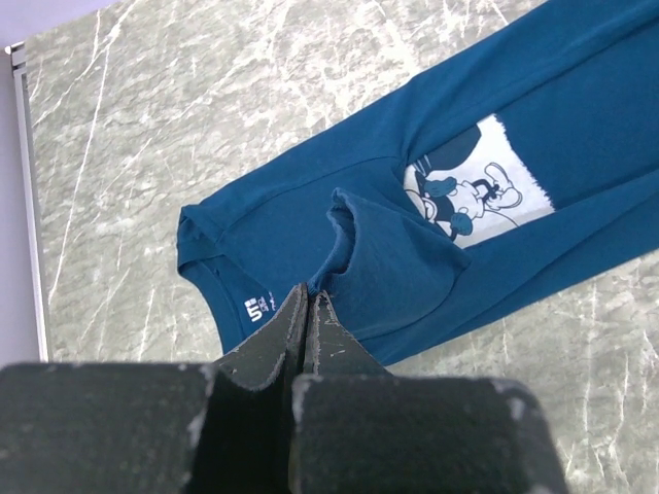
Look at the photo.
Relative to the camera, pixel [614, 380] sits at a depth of 34.7 centimetres.
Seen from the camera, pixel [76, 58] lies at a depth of 51.7 centimetres.
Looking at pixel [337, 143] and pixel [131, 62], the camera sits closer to pixel [337, 143].
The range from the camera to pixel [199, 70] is 48.1 centimetres.
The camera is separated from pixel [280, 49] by 46.7 centimetres.
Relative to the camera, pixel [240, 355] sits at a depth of 8.5 centimetres.
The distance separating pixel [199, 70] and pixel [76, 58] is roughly 17.8 centimetres.
